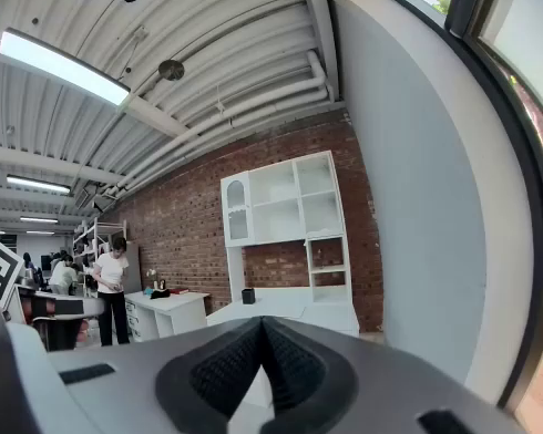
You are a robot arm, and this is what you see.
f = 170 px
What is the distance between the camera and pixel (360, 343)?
approx. 6.4 centimeters
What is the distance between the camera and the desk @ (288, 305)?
approx. 119.7 centimeters
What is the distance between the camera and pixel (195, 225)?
approx. 205.3 centimeters
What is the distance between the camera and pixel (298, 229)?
approx. 152.0 centimeters
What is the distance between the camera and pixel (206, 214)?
approx. 200.8 centimeters
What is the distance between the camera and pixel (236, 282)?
approx. 148.0 centimeters
